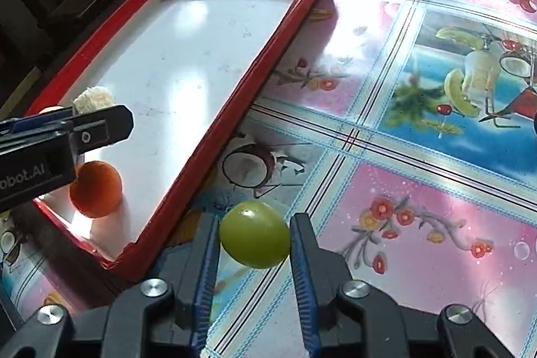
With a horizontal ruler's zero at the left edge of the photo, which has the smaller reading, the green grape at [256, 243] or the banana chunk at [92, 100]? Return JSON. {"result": "the banana chunk"}
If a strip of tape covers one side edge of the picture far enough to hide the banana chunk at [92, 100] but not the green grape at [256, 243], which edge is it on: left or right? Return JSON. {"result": "left"}
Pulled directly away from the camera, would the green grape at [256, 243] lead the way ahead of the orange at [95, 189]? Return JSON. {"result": "no"}
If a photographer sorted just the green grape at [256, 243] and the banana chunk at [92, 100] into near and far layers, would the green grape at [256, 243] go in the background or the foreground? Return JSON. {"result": "the foreground"}
